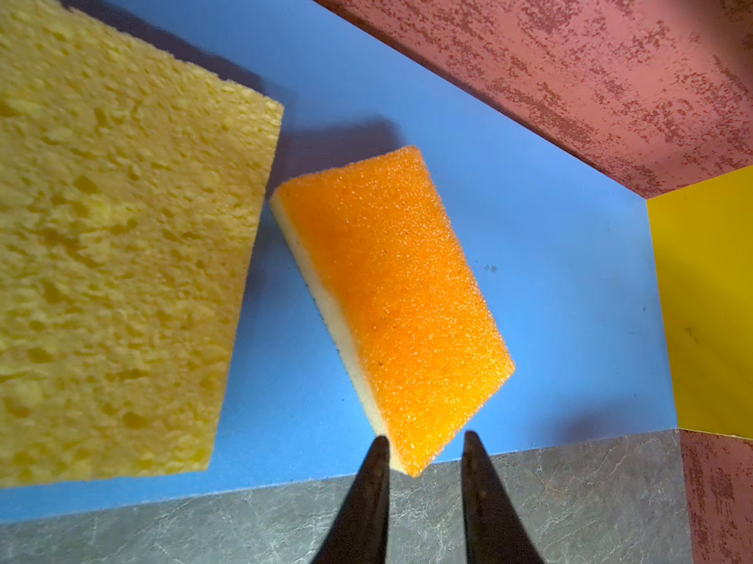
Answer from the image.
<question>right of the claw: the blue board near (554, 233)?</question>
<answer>Yes.</answer>
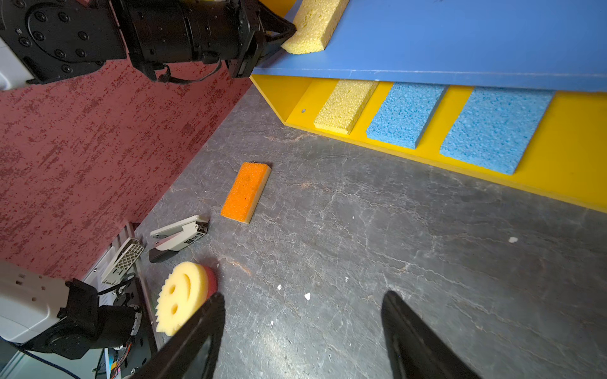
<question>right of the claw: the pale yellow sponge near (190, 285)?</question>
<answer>No.</answer>
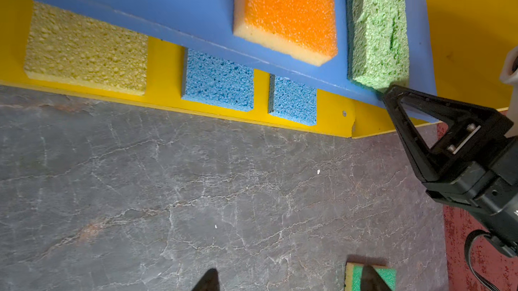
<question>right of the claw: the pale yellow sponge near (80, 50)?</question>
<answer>No.</answer>
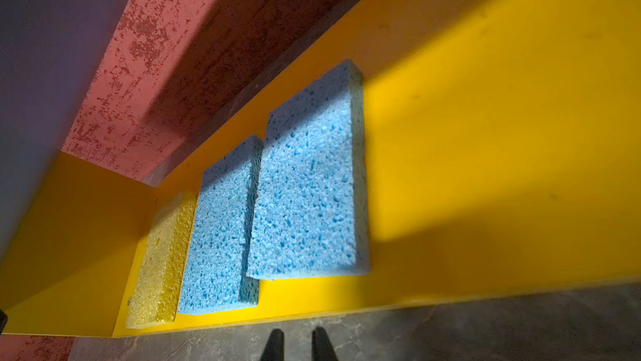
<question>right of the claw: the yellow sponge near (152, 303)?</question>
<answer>No.</answer>
